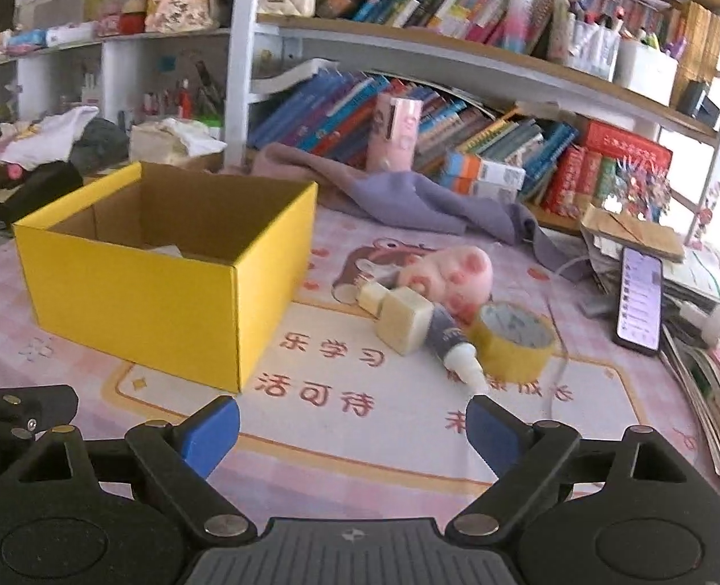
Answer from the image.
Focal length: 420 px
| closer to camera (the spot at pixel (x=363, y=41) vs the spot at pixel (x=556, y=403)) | spot at pixel (x=556, y=403) |
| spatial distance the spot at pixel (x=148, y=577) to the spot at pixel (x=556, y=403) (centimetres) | 39.8 |
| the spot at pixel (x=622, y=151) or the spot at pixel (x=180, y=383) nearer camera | spot at pixel (x=180, y=383) |
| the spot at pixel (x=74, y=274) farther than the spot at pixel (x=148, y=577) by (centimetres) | 25.2 |
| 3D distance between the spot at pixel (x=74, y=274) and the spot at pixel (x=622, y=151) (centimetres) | 90.5 |
